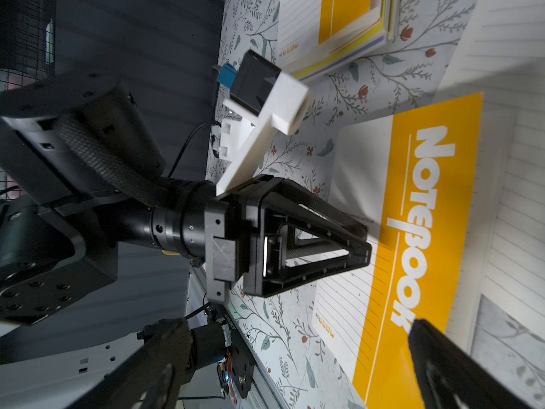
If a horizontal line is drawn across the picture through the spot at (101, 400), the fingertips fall above it.
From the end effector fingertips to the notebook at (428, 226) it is 116 mm.
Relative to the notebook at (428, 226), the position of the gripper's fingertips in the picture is lower.
